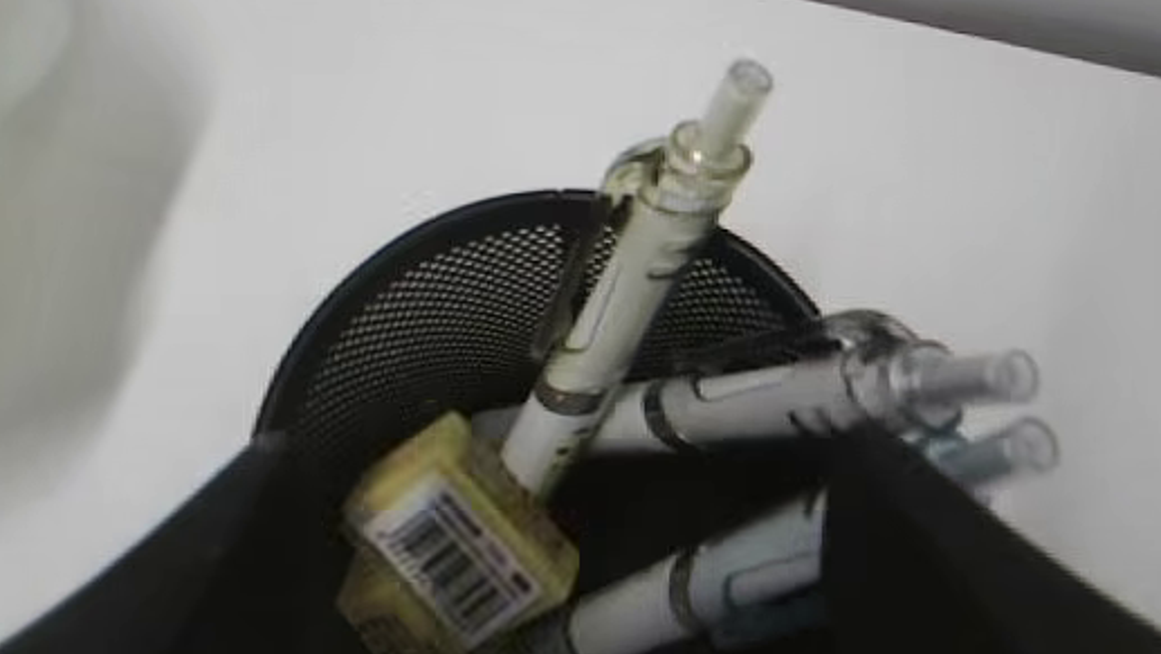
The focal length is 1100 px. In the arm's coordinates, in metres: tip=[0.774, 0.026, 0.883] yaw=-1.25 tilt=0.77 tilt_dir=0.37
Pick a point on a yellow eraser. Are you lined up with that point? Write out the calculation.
Yellow eraser: pixel (450, 536)
Spot straight below the gripper: (583, 564)
Offset right in the picture ≈ -0.020 m
Offset up in the picture ≈ 0.004 m
Picture right, in the arm's axes = (cos(yaw), sin(yaw)) = (cos(-1.25), sin(-1.25)) = (0.315, -0.949)
Picture up, in the arm's axes = (-sin(yaw), cos(yaw)) = (0.949, 0.315)
Move = offset right × picture right + offset up × picture up = -0.020 × (0.315, -0.949) + 0.004 × (0.949, 0.315) = (-0.003, 0.020) m
Goal = tip + move = (0.774, 0.026) + (-0.003, 0.020) = (0.771, 0.046) m
Length of the move = √((-0.003)² + 0.020²) = 0.02022 m
Lined up (within 0.02 m)? 0.02022 ≥ 0.02, so no
